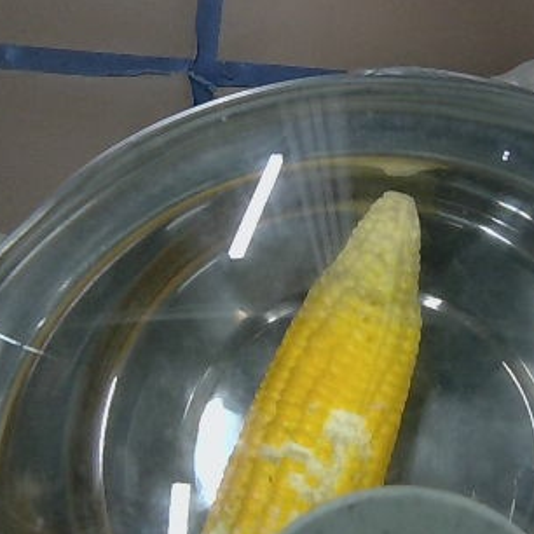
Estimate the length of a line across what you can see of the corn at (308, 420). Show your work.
Actual span ≈ 4.5 cm
Endpoints: (255, 398), (392, 456)
Span in the image = √((392 − 255)² + (456 − 398)²) = 149 px
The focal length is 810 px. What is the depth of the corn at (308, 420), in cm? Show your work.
Depth = focal length × actual span / span in the image = 810 × 4.5 / 149 = 24.5 cm
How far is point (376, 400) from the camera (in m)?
0.242
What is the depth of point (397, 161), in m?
0.216
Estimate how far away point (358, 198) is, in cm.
24.6
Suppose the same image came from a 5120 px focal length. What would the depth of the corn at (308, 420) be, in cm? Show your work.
Depth = focal length × actual span / span in the image = 5120 × 4.5 / 149 = 154.6 cm
